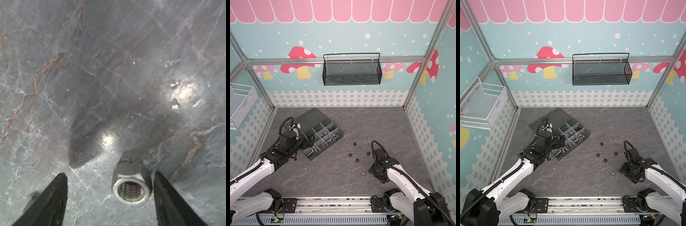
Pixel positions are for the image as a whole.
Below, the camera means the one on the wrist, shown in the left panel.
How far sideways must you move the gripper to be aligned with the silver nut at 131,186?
For the silver nut at 131,186: 0.6 inches to the right.
